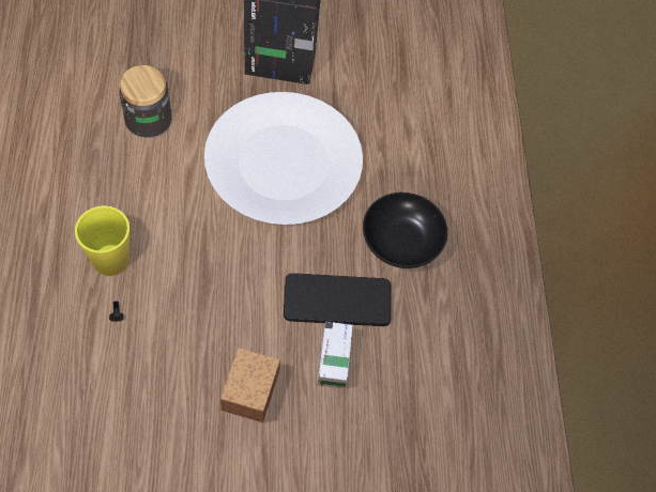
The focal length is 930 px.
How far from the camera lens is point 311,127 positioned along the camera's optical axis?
1.444 metres

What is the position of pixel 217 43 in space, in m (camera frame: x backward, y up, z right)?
(-1.518, 0.329, -0.179)

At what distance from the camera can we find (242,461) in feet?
3.934

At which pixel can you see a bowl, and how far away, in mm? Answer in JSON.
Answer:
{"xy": [405, 230], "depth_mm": 1373}

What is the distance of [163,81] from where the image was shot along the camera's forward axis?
1.357 meters

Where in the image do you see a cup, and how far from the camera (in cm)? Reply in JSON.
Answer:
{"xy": [105, 235], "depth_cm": 130.6}

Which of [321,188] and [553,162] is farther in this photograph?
[553,162]

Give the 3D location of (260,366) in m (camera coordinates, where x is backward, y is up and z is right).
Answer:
(-1.210, -0.156, -0.087)

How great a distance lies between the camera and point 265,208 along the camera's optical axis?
1.365 m

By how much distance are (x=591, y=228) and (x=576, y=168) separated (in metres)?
0.186

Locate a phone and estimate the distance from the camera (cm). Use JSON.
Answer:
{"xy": [337, 300], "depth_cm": 130.7}

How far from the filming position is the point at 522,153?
57.45 inches

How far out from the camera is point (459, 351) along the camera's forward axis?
1293 mm

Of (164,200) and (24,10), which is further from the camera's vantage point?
(24,10)

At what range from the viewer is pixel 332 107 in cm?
144.8

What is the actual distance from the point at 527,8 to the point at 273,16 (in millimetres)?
1628

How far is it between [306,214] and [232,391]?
0.984 ft

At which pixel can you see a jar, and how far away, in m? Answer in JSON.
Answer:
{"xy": [145, 101], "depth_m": 1.340}

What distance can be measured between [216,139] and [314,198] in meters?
0.174

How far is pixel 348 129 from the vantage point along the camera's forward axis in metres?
1.432

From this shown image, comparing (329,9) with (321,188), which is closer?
(321,188)
